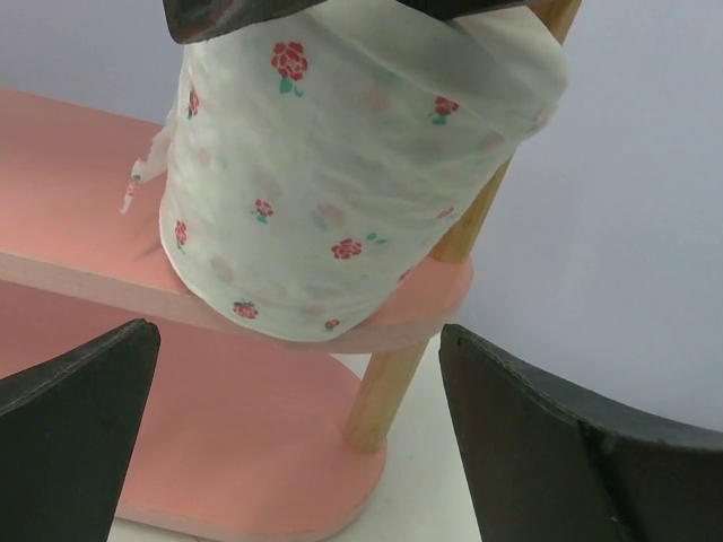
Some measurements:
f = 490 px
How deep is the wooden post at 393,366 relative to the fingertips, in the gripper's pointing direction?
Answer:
6.4 centimetres
